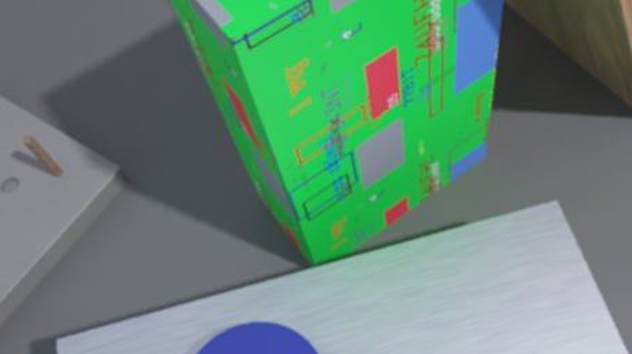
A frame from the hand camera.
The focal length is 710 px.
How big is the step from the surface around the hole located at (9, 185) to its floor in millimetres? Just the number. 4
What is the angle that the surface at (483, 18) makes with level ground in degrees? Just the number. 90
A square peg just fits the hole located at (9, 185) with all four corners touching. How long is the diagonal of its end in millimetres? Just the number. 10
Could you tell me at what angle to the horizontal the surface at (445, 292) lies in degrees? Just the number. 0
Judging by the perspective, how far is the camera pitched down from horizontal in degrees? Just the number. 59
